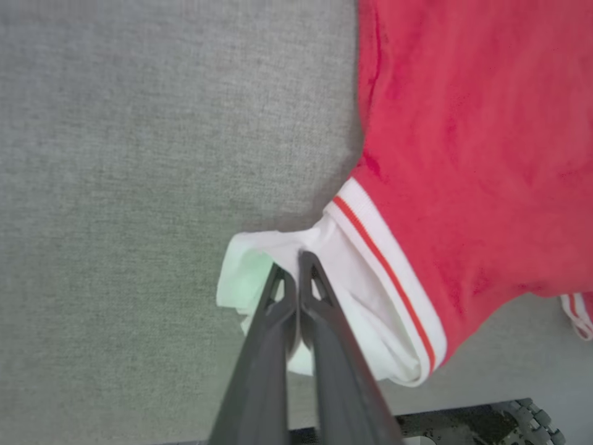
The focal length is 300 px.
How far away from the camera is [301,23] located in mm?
126

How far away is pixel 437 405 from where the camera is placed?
0.191 m

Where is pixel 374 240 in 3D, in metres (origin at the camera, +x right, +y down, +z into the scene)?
(0.031, 0.007, 0.120)

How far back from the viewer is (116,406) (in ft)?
0.456

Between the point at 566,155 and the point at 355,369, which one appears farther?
the point at 566,155

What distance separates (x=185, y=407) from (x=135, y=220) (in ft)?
0.305

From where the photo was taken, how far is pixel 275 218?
135mm

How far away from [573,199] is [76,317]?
0.895ft

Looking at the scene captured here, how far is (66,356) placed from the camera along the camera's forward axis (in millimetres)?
129

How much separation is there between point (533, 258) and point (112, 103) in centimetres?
22.5

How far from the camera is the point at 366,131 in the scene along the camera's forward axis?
0.133 m

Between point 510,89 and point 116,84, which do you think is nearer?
point 116,84

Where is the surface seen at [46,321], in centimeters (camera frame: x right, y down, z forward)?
(-10.4, 4.1, 12.4)

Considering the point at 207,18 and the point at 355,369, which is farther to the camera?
the point at 207,18

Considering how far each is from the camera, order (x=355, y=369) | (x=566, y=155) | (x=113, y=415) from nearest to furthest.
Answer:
(x=355, y=369), (x=113, y=415), (x=566, y=155)

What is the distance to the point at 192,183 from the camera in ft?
0.412

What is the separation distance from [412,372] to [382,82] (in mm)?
129

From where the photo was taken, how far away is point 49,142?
113 millimetres

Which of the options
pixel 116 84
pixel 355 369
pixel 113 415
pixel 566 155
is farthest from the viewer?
pixel 566 155

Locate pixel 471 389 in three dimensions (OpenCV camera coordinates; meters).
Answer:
(0.114, 0.109, 0.195)

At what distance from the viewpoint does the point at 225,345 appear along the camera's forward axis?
0.142 metres

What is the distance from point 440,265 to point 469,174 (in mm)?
51

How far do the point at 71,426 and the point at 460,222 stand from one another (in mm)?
214
